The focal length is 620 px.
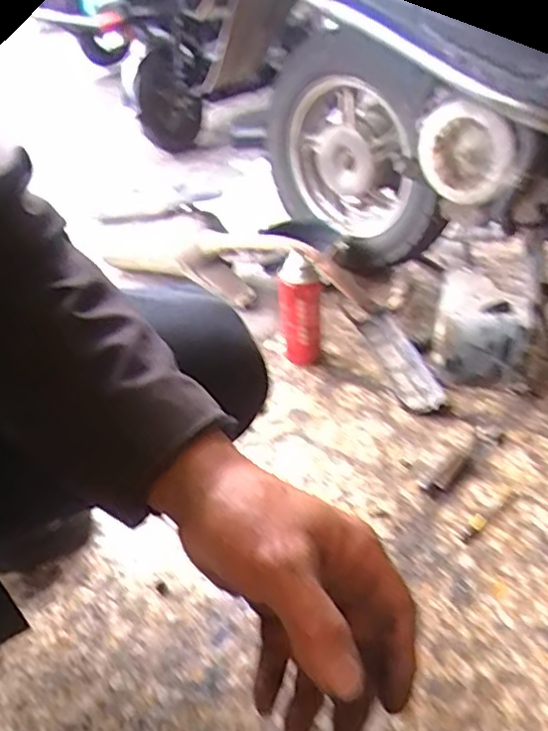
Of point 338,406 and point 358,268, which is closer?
point 338,406

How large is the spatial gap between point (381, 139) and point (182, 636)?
800 millimetres

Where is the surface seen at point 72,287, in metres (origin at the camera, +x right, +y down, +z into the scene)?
(-0.109, -0.043, 0.336)

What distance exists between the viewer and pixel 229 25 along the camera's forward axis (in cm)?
108.0

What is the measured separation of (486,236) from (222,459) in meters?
0.676

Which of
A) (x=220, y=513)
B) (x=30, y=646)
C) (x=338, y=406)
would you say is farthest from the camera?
(x=338, y=406)

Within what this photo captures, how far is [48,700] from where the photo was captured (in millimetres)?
538

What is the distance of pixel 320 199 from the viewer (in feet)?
3.841

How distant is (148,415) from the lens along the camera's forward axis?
306mm

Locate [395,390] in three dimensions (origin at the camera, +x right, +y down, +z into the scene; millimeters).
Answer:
(171, 35, 865)

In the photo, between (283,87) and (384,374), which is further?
(283,87)

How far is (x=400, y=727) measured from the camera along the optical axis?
500 millimetres

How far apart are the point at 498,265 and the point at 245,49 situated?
25.94 inches

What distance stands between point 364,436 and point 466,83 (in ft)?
1.388

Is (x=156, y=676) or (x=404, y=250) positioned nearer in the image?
(x=156, y=676)

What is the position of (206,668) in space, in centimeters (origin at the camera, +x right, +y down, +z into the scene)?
(-6.0, 27.1, 55.3)

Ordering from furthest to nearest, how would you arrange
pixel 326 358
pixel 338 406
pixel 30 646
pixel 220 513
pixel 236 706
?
pixel 326 358 > pixel 338 406 > pixel 30 646 > pixel 236 706 > pixel 220 513

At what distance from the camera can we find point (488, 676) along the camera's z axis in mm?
532

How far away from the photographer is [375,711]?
20.14 inches

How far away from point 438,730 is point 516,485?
30.3cm

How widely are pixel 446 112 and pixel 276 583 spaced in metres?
0.725

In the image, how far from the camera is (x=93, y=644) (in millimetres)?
578

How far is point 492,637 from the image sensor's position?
561mm
